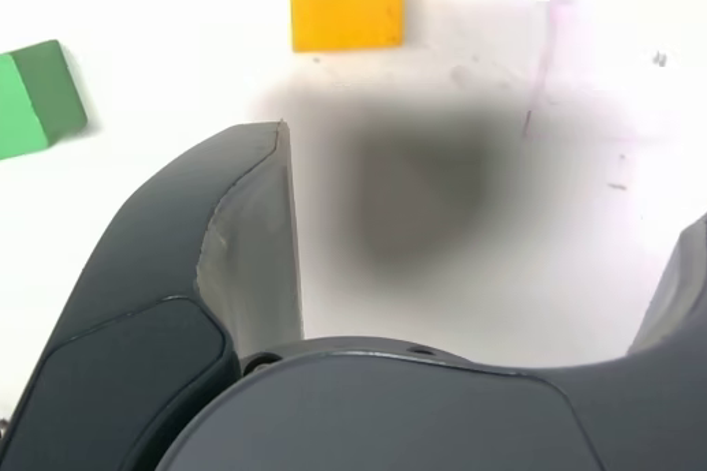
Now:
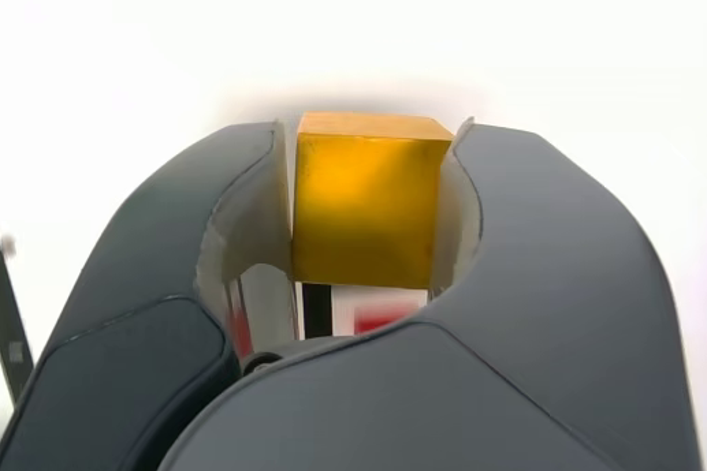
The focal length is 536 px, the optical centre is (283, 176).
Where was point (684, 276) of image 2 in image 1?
out of view
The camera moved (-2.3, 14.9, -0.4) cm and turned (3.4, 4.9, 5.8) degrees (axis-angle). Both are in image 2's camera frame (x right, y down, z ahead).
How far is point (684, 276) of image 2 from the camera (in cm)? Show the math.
Match in image 1: out of view, so can't triangulate
Depth ≈ 34.6 cm
